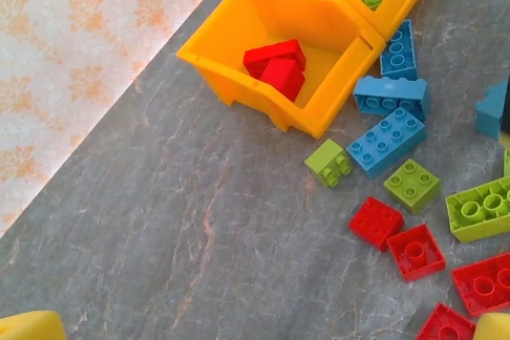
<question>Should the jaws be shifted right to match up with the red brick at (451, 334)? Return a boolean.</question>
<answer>True</answer>
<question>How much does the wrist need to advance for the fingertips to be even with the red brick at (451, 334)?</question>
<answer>Approximately 0.136m.</answer>
